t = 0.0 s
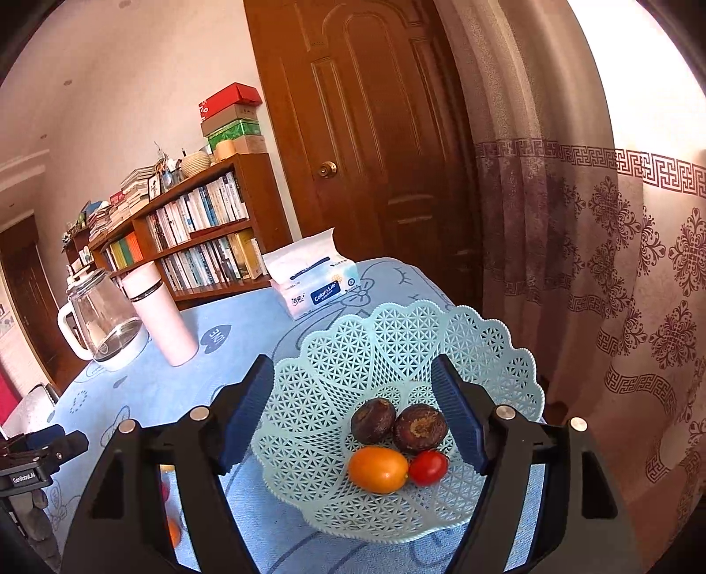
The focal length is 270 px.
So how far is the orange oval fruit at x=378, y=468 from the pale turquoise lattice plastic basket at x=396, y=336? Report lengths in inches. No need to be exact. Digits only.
6
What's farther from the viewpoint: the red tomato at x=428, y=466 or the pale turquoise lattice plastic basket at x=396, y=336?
pale turquoise lattice plastic basket
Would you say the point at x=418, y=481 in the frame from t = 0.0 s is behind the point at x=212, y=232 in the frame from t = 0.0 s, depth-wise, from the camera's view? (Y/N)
N
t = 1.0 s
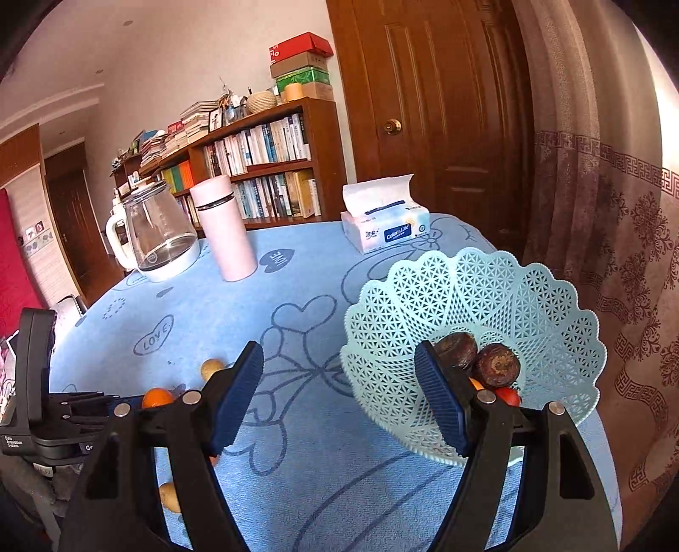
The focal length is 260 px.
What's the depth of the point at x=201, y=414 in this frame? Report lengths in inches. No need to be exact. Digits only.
3
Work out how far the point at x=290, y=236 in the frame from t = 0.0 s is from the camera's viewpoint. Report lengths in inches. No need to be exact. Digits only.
47
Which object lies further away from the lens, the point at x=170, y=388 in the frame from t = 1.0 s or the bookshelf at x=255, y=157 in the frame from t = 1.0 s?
bookshelf at x=255, y=157 in the frame from t = 1.0 s
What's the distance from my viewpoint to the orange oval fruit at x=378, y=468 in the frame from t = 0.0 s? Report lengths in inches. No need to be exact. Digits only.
6
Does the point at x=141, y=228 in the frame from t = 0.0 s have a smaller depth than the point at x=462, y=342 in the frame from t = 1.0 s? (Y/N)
N
